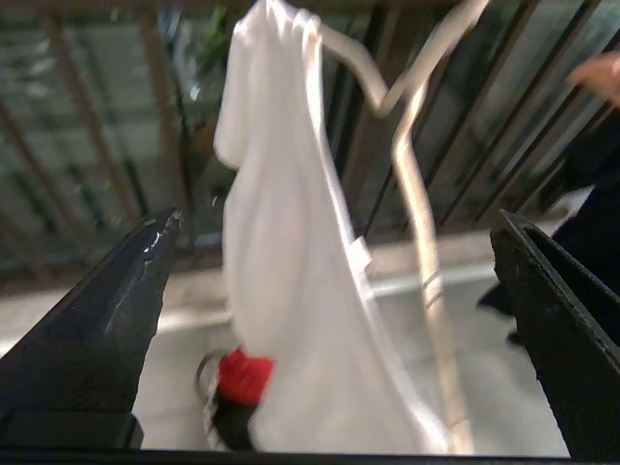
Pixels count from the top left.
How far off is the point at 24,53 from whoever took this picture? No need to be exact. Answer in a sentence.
The point at 24,53 appears at a camera distance of 64cm.
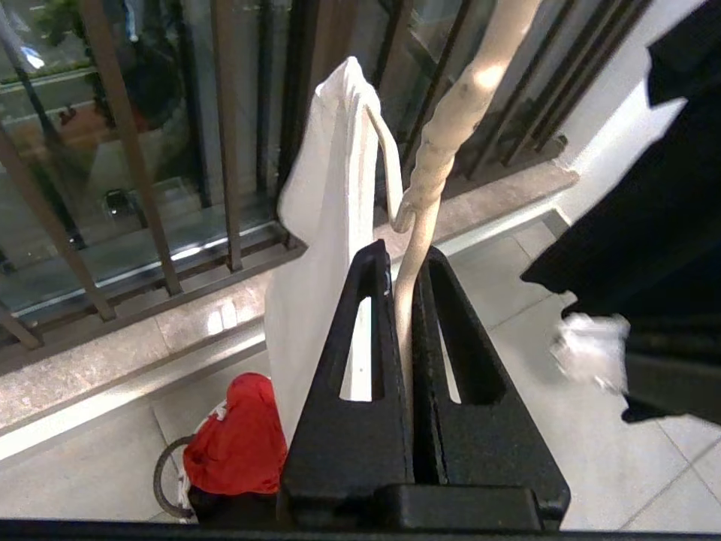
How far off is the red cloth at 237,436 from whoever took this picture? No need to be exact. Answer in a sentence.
The red cloth at 237,436 appears at a camera distance of 83cm.
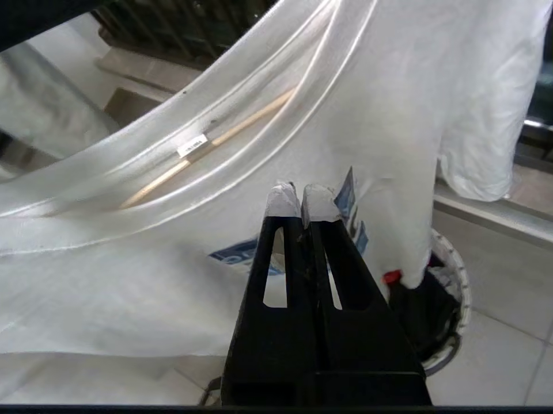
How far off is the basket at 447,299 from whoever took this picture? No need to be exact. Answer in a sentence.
The basket at 447,299 appears at a camera distance of 81cm.
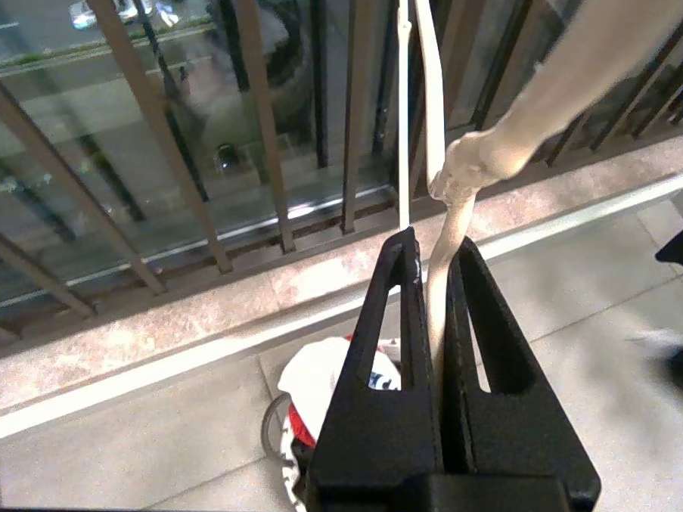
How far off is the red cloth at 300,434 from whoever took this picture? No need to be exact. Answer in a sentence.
The red cloth at 300,434 appears at a camera distance of 86cm.
